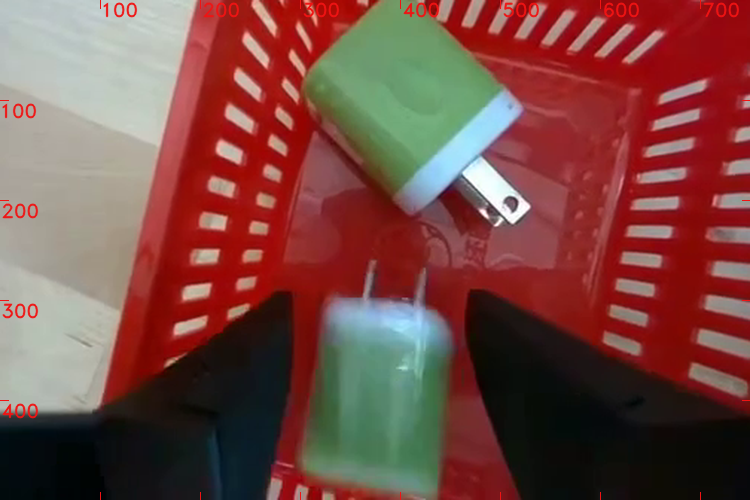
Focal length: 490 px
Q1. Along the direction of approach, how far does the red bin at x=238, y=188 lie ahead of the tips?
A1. 0.6 centimetres

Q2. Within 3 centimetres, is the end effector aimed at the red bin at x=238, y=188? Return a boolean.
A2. False

